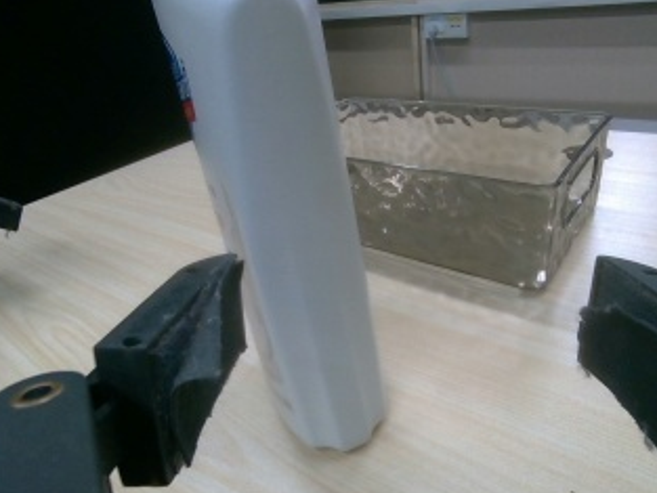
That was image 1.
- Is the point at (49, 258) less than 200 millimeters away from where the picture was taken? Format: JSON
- {"value": false}
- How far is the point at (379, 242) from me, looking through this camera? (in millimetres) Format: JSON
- {"value_mm": 349}
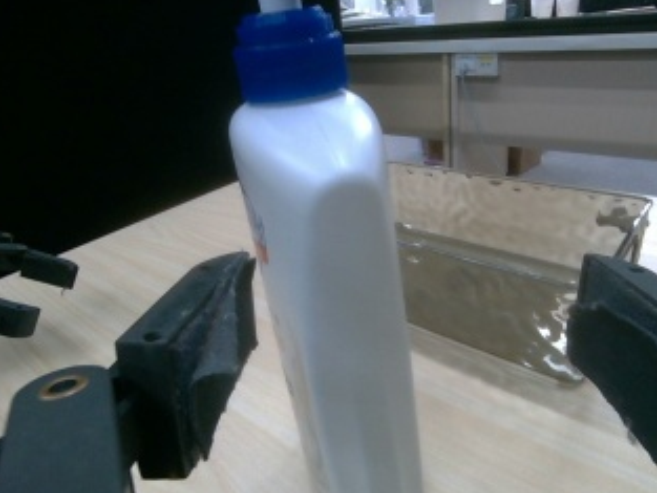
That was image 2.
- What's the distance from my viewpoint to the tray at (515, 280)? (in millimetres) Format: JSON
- {"value_mm": 271}
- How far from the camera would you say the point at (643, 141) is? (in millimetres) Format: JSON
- {"value_mm": 1412}
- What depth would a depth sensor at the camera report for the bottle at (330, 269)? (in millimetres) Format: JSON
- {"value_mm": 138}
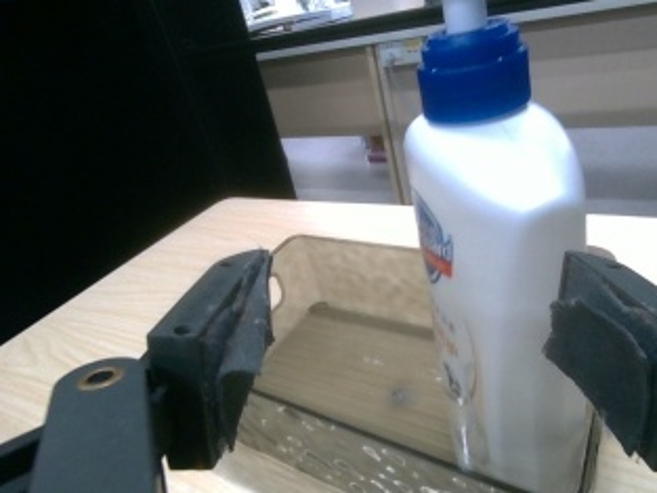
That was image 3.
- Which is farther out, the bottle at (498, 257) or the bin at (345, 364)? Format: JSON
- {"value": "bin"}
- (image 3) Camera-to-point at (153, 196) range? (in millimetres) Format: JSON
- {"value_mm": 1540}
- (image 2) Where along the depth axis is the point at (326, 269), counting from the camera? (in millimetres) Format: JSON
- {"value_mm": 138}
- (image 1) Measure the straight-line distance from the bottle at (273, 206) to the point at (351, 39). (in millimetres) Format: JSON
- {"value_mm": 1986}
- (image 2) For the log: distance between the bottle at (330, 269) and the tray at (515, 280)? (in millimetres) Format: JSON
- {"value_mm": 176}
